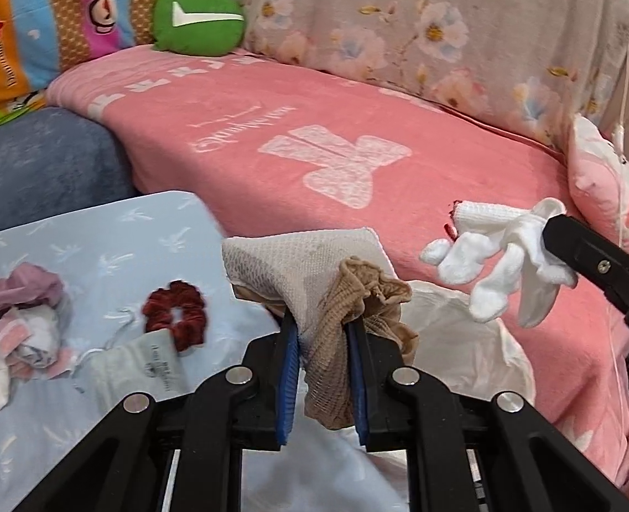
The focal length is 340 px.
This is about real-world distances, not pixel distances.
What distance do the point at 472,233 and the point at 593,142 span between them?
2.461 feet

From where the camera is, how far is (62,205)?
0.600 meters

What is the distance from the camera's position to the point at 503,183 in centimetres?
62.5

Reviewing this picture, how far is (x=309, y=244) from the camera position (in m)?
0.124

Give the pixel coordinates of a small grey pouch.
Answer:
(141, 366)

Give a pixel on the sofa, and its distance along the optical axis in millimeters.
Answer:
[373,171], 571 millimeters

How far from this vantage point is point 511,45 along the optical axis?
67.4 centimetres

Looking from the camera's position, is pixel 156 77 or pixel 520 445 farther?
pixel 156 77

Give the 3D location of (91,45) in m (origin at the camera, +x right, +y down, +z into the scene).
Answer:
(-0.726, -0.643, 0.752)

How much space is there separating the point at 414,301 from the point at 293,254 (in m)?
0.350

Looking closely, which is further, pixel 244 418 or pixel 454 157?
pixel 454 157

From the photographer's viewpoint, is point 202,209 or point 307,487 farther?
point 202,209

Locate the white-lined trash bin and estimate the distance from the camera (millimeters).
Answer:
[461, 349], 449 millimeters

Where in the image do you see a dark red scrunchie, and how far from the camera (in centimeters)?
(174,311), 35.1 centimeters

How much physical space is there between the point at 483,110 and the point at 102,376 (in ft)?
3.469

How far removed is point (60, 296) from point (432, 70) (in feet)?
3.365

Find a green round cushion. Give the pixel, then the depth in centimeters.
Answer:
[199, 19], 94.4 centimeters

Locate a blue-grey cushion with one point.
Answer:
(3,177)

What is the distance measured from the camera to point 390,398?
0.249ft

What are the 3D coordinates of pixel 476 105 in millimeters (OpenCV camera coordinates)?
(476, -434, 844)

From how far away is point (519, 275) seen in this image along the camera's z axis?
0.435ft

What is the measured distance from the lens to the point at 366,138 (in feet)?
2.179

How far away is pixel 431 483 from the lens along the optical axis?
0.049 metres
